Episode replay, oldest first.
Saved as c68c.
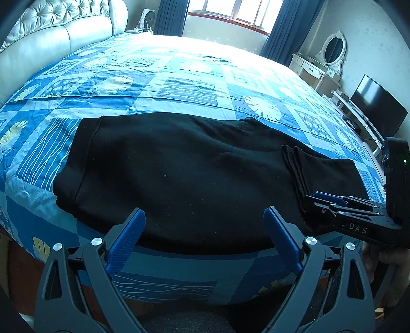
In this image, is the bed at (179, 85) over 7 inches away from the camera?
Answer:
Yes.
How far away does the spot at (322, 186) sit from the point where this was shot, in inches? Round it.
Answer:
9 inches.
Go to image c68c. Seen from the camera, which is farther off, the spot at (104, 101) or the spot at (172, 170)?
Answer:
The spot at (104, 101).
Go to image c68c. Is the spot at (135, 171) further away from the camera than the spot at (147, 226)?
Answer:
Yes.
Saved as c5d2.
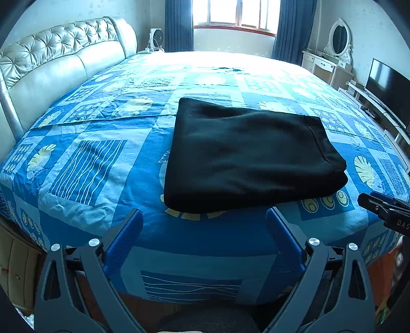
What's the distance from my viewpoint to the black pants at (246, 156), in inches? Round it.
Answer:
8 inches.
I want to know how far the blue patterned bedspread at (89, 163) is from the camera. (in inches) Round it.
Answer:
10 inches.
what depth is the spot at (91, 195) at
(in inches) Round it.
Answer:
8 inches.
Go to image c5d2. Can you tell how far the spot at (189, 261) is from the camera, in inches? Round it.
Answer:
7 inches.
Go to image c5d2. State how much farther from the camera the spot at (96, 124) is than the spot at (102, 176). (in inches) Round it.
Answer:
5 inches.
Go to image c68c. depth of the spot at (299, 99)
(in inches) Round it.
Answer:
24 inches.
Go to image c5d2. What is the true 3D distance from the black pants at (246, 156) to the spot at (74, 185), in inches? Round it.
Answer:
12 inches.
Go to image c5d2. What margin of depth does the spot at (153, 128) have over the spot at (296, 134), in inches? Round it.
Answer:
3 inches.
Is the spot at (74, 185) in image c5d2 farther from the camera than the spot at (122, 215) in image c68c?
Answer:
Yes.
